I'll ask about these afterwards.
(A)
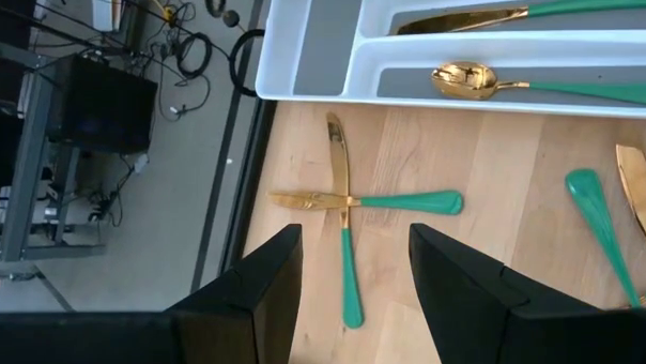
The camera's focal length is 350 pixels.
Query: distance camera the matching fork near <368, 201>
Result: ~35.8 centimetres
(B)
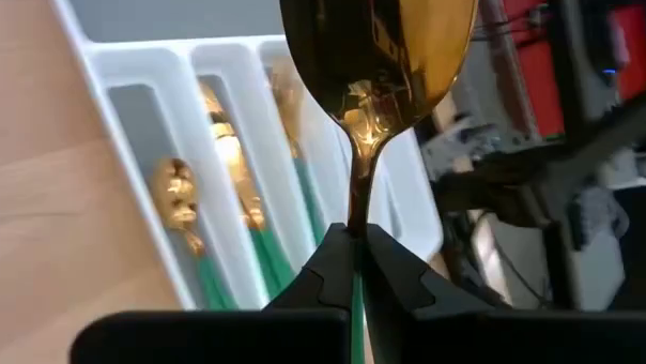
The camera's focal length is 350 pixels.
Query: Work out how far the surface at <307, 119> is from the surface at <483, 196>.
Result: ~26.0 centimetres
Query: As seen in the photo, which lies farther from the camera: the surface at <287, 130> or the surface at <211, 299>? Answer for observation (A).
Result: the surface at <287, 130>
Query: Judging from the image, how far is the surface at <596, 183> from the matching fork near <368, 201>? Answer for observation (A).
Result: ~18.9 centimetres
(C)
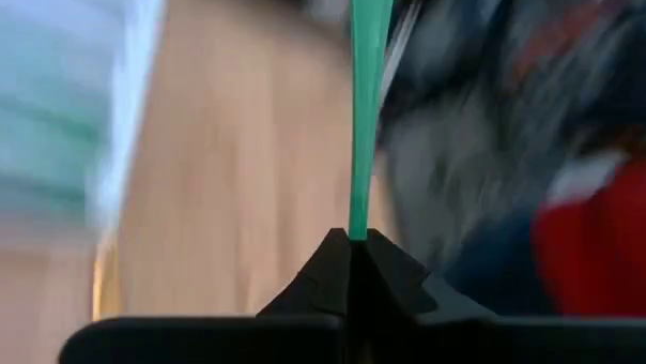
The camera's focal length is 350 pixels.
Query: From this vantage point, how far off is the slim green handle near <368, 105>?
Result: ~8.9 centimetres
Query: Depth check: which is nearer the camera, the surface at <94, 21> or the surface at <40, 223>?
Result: the surface at <40, 223>
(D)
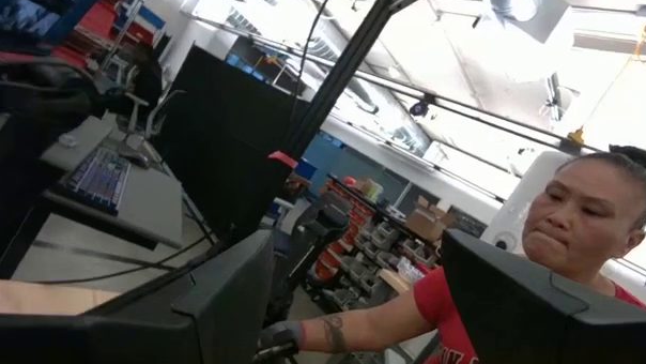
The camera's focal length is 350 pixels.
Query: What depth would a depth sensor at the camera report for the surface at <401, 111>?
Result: ~514.6 centimetres
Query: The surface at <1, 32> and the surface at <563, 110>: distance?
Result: ~400.9 centimetres
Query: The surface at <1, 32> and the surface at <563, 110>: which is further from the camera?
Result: the surface at <563, 110>
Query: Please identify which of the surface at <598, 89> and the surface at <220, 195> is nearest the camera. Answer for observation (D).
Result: the surface at <598, 89>
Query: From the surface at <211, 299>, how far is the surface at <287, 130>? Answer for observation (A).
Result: ~38.7 centimetres
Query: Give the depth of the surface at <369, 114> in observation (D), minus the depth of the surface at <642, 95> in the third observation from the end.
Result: 477.5 centimetres
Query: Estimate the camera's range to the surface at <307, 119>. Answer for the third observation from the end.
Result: ~34.1 centimetres
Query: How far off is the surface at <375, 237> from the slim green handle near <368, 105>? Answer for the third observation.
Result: ~3.5 centimetres
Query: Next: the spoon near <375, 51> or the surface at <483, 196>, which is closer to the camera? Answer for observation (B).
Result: the spoon near <375, 51>
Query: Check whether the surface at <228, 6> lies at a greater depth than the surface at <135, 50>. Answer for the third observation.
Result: yes
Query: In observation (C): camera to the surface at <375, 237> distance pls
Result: ~9.5 centimetres
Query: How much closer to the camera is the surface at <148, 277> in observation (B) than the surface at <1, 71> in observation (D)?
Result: 18.0 centimetres
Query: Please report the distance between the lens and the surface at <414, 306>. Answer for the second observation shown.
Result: ~6.0 centimetres
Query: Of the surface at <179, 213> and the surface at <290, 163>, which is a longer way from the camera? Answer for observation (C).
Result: the surface at <290, 163>
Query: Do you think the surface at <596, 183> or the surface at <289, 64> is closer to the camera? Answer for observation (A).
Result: the surface at <596, 183>
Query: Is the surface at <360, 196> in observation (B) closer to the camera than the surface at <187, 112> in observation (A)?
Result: yes
